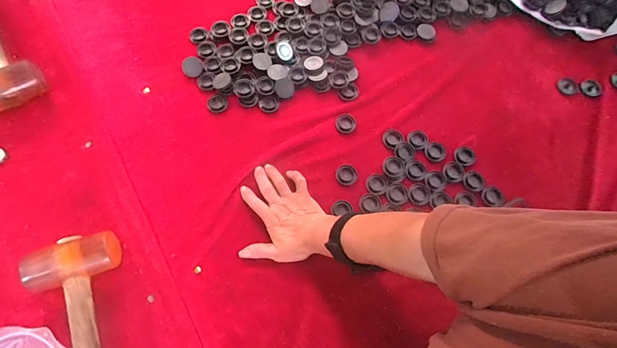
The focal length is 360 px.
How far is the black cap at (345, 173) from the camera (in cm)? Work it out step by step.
Opposite edges: (335, 175), (358, 175)
Actual size ≈ 3.6 cm
Size in pixels = 358 - 335 = 23 px
Depth = focal length × actual size / size in pixels = 360 × 3.6 / 23 = 56.3 cm
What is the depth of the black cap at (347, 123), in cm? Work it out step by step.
Opposite edges: (335, 123), (356, 123)
Actual size ≈ 3.6 cm
Size in pixels = 356 - 335 = 21 px
Depth = focal length × actual size / size in pixels = 360 × 3.6 / 21 = 61.7 cm
